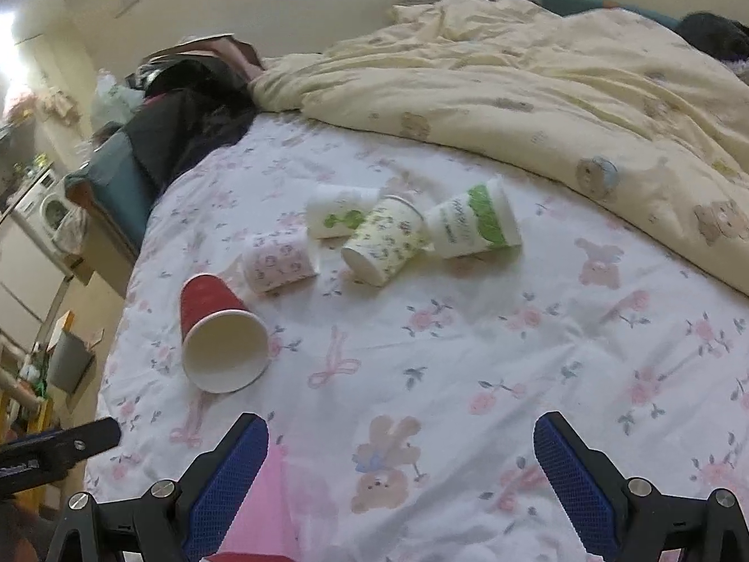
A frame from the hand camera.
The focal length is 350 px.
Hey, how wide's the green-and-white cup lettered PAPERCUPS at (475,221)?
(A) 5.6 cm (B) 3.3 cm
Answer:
A
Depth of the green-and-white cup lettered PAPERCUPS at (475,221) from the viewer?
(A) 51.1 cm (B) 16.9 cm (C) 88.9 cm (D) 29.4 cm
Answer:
D
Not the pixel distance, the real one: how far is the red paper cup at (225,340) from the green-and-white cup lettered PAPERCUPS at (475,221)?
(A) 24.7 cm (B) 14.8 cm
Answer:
A
